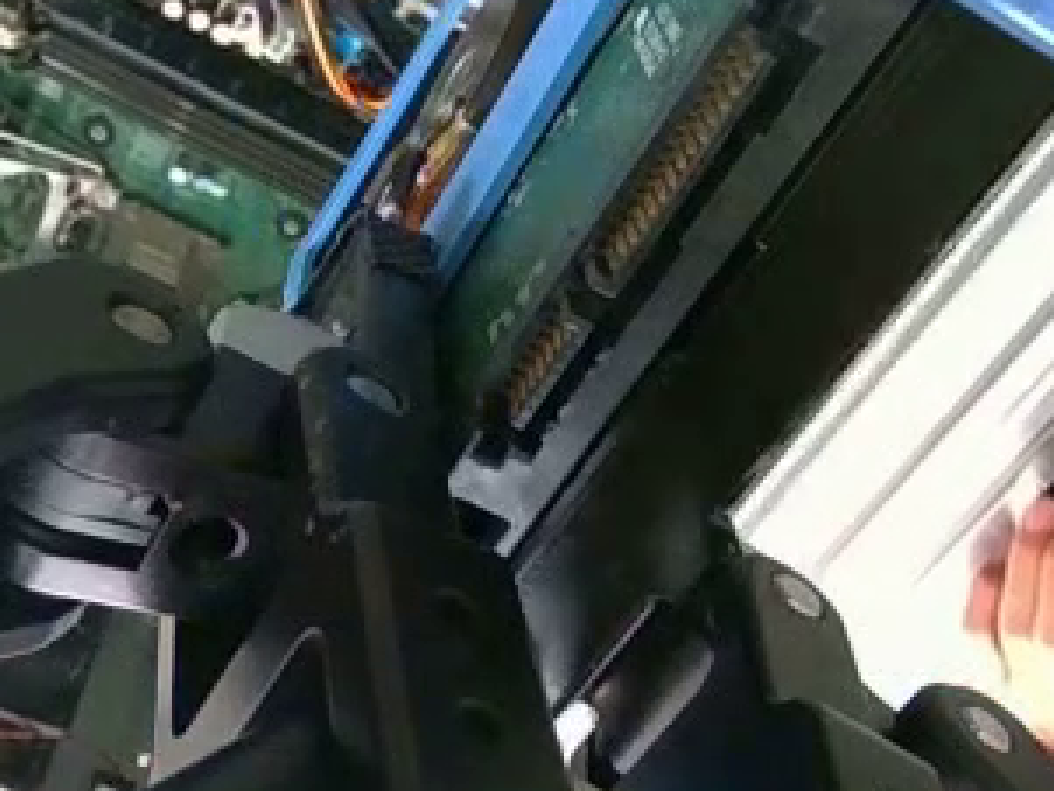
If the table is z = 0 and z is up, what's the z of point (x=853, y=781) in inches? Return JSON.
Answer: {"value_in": 16.2}
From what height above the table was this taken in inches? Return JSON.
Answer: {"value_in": 18.8}
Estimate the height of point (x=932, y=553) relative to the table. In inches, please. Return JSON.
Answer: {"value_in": 0.0}
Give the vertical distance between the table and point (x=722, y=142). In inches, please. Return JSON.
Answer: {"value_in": 14.5}
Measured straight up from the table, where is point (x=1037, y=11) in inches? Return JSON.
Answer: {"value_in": 14.7}
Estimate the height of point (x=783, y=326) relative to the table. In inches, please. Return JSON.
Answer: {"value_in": 14.6}
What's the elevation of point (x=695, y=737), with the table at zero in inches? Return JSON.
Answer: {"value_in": 15.5}
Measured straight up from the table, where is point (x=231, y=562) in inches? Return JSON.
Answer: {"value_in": 15.4}
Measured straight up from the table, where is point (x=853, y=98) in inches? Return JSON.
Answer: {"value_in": 14.5}
